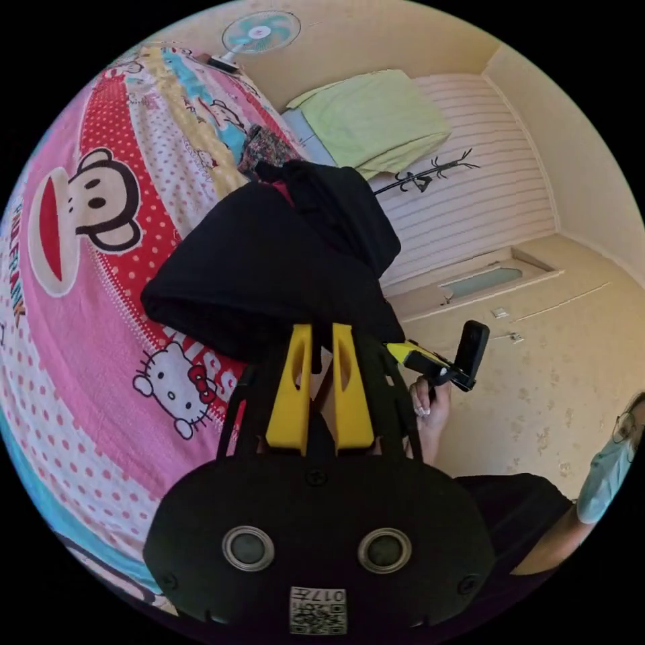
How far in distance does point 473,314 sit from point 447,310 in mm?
206

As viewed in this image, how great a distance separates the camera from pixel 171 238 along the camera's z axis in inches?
6.90

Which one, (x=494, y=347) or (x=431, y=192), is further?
(x=431, y=192)

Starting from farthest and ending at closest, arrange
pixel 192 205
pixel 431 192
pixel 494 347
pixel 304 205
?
pixel 431 192 > pixel 494 347 > pixel 304 205 > pixel 192 205

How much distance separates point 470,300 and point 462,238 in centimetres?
97.2

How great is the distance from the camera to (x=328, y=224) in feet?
1.18

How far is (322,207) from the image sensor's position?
1.139 feet

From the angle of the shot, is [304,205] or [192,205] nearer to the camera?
[192,205]

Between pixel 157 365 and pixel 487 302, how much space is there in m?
1.53

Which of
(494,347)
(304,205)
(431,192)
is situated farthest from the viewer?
(431,192)

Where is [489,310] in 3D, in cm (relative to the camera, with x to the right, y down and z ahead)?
(103.2, -12.1, 92.1)

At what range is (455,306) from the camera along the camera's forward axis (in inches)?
44.92

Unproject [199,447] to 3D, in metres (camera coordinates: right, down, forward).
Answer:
(-0.137, 0.128, 0.156)

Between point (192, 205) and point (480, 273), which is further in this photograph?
point (480, 273)

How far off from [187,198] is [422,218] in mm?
2056

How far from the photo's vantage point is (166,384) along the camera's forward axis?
0.15m

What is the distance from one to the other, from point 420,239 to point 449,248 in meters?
0.34

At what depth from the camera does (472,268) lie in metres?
1.67

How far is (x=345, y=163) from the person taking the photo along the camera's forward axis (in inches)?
46.05

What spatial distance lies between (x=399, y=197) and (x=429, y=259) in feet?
2.42

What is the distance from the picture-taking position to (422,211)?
5.048 ft

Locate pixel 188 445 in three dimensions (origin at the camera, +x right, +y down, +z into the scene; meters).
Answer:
(-0.144, 0.121, 0.147)

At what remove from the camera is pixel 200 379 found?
180 millimetres
